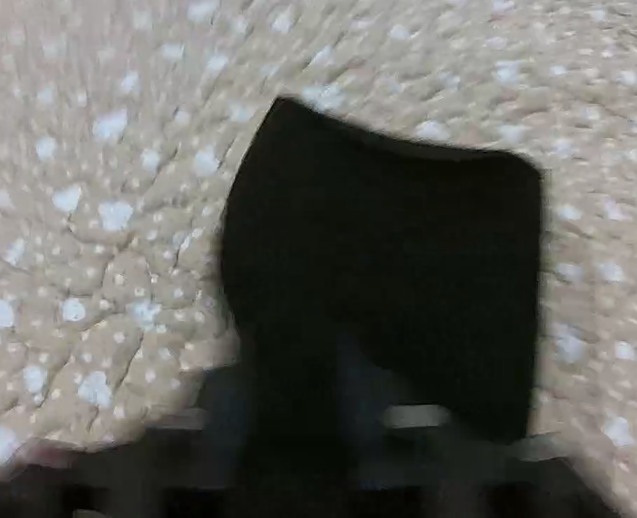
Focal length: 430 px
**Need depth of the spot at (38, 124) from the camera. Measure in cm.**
Around 17.1 cm.

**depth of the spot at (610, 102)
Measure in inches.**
Estimated at 7.6 in.

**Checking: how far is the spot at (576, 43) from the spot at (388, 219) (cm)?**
Best guess: 19.8 cm.

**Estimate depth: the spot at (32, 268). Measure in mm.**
136 mm from the camera.

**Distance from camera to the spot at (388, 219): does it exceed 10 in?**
no

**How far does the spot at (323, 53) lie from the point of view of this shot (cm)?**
Looks like 19.3 cm.

